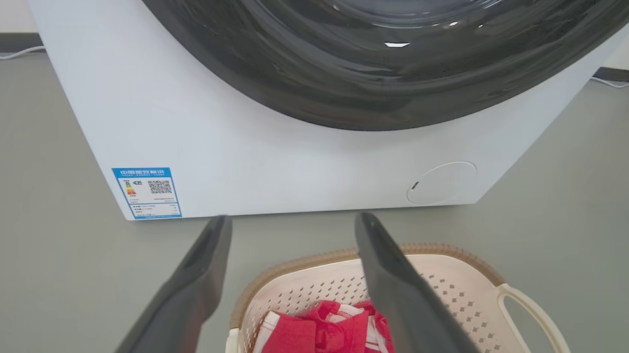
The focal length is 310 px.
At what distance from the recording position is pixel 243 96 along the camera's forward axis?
0.321 m

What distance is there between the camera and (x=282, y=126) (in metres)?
0.356

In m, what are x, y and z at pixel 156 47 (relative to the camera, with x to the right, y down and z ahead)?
(-0.138, -0.113, 0.272)

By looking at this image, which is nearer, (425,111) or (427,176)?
(425,111)

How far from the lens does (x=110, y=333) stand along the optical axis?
32.5 centimetres

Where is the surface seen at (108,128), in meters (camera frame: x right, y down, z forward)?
(-0.217, -0.051, 0.319)

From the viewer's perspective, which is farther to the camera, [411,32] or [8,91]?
[8,91]

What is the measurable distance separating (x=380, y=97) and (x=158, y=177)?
277mm

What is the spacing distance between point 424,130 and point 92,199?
0.472m

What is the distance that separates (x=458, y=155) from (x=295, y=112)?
26.0cm

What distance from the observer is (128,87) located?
0.292m

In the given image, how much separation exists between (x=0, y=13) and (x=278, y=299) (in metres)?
0.813

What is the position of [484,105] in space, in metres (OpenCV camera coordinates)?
(0.183, -0.077, 0.348)

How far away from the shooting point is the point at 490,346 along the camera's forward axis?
0.323 metres

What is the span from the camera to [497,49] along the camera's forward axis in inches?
12.42

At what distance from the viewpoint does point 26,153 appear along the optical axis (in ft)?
1.522

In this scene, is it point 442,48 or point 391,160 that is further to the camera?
point 391,160

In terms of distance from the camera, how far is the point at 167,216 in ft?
1.429

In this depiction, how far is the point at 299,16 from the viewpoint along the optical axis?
264 millimetres

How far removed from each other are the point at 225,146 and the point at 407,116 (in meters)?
0.206

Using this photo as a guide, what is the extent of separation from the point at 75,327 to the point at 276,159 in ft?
0.991
